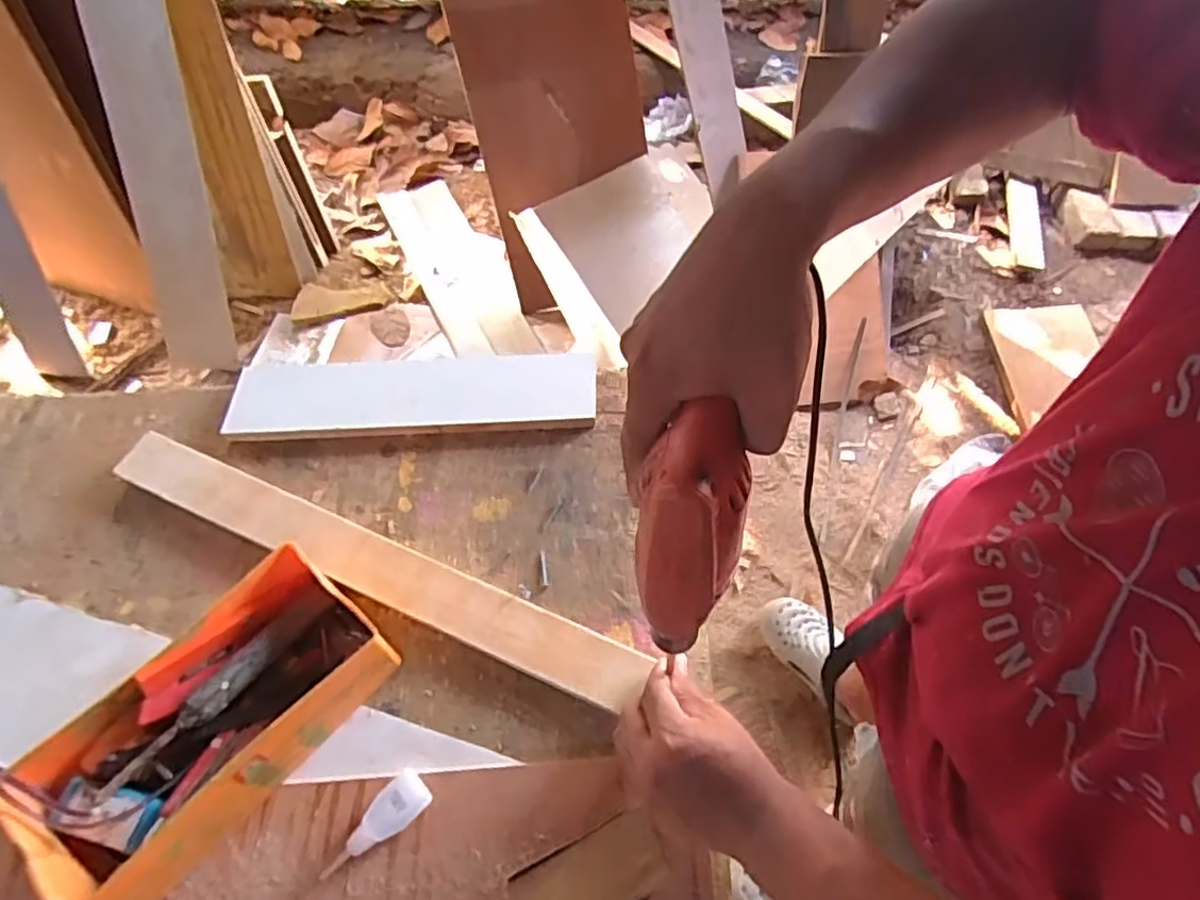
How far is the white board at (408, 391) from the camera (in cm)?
71.3
